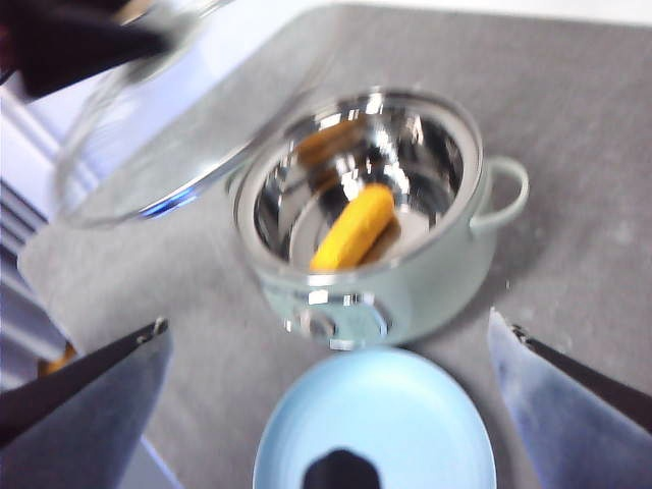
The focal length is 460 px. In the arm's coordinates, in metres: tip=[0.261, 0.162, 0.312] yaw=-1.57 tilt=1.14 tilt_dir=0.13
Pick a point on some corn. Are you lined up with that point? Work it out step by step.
Corn: at (354, 226)
Going straight down, the gripper lands: below the picture
Error right in the picture ~ -0.034 m
Error up in the picture ~ 0.248 m
Picture right, in the arm's axes = (cos(yaw), sin(yaw)) = (cos(-1.57), sin(-1.57)) = (0.001, -1.000)
Picture up, in the arm's axes = (-sin(yaw), cos(yaw)) = (1.000, 0.001)
Move = error right * picture right + error up * picture up = -0.034 * (0.001, -1.000) + 0.248 * (1.000, 0.001) = (0.248, 0.034) m
Goal = tip + move = (0.261, 0.162) + (0.248, 0.034) = (0.509, 0.196) m
Distance to move = sqrt(0.248**2 + 0.034**2) = 0.250 m
Lined up (within 0.02 m)? 0.250 >= 0.02, so no
